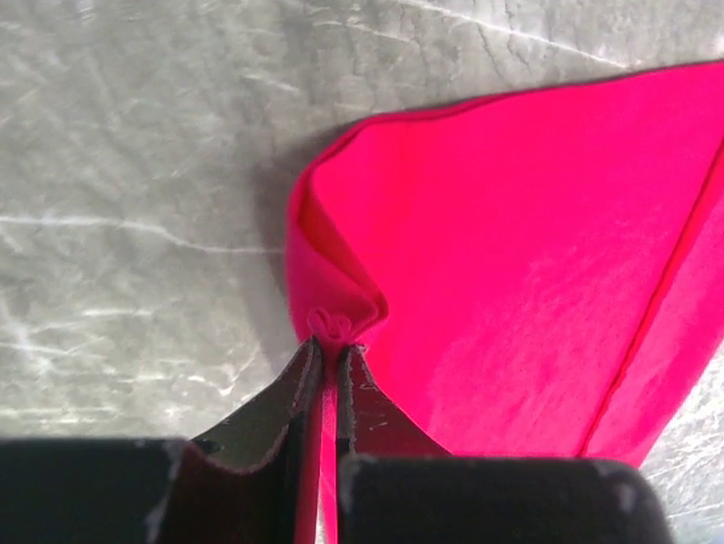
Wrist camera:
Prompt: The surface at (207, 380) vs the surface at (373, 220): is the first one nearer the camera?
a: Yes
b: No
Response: b: No

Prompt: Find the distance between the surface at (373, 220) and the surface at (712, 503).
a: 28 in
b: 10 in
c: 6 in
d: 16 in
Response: a: 28 in

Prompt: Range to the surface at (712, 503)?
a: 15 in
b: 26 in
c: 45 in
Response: b: 26 in

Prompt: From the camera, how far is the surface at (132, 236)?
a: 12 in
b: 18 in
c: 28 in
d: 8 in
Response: d: 8 in

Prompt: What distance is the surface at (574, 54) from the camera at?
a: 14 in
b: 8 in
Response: b: 8 in

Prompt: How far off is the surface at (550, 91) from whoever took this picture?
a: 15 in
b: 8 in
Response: b: 8 in

